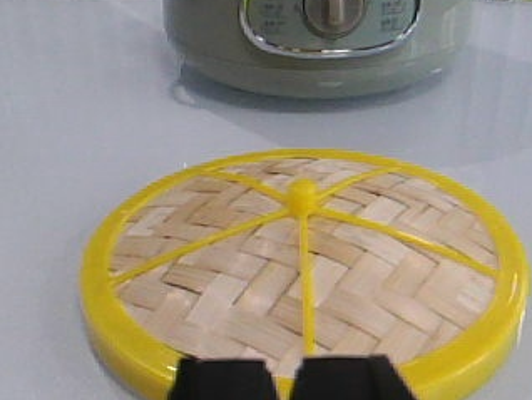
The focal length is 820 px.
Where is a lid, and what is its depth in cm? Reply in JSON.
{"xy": [283, 256], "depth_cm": 38.1}
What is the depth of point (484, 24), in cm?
78.1
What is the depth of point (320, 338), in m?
0.35
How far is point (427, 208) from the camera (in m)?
0.43
